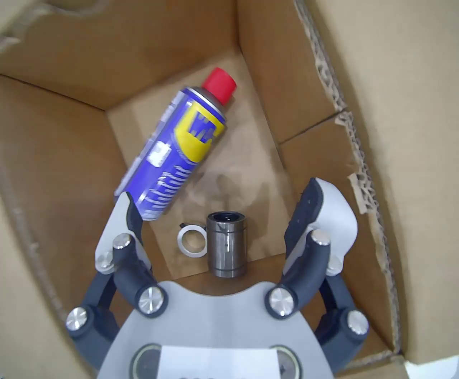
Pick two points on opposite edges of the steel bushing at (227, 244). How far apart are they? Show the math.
True size ~ 4.9 cm
Opposite edges: (206, 245), (246, 244)
Size in pixels = sqrt((246 - 206)**2 + (245 - 244)**2) = 40 px
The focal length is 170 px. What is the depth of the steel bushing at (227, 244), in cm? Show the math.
Depth = focal length * true size / size in pixels = 170 * 4.9 / 40 = 20.8 cm
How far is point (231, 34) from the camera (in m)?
0.19
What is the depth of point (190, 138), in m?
0.18
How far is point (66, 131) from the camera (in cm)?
18.4
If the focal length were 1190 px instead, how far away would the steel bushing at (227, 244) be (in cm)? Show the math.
Depth = focal length * true size / size in pixels = 1190 * 4.9 / 40 = 145.8 cm
